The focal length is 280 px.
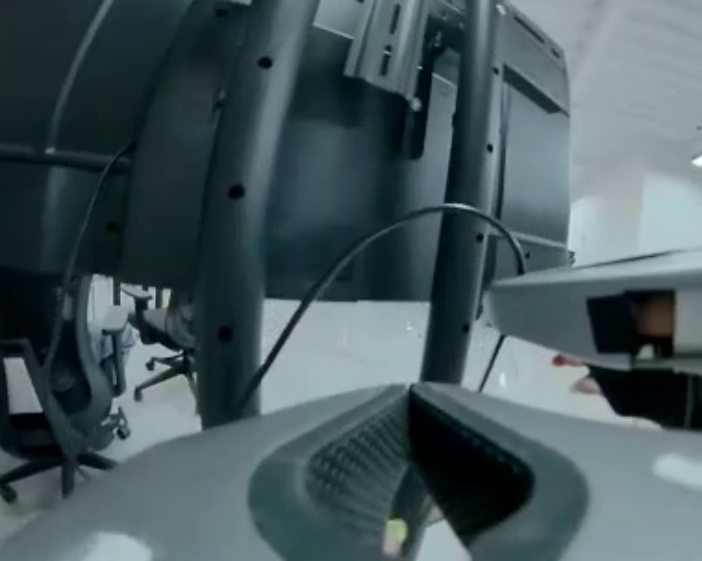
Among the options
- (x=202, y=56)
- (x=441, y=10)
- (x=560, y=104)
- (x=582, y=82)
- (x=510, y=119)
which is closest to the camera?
(x=202, y=56)

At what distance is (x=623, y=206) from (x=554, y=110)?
146.13 inches

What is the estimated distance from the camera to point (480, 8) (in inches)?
8.20

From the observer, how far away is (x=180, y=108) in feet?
0.704

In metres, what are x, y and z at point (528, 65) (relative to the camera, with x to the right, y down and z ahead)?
(0.258, -0.322, 0.292)

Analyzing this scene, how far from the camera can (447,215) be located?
0.254 metres

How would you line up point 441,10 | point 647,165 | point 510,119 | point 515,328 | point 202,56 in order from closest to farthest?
point 515,328 → point 202,56 → point 441,10 → point 510,119 → point 647,165

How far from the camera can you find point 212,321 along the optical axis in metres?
0.182

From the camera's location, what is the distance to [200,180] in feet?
0.760

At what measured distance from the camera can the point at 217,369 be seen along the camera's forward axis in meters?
0.187

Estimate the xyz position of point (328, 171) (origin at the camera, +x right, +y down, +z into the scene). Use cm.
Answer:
(-2.5, -11.2, 27.6)

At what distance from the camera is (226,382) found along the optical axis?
18.9cm

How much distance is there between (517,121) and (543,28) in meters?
2.119

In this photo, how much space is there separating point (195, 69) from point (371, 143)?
19.5 cm

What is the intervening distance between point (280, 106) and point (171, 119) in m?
0.124

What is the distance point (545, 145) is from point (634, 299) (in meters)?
0.559

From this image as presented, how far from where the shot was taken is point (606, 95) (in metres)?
1.641

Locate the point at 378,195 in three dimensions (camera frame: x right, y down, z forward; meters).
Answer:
(0.029, -0.094, 0.299)

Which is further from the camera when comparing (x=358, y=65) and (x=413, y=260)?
(x=413, y=260)

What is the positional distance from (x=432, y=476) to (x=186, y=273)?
0.239 metres

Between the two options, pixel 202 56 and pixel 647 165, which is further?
pixel 647 165

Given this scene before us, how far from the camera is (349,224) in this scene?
29.1 cm

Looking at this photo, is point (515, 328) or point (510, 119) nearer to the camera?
point (515, 328)
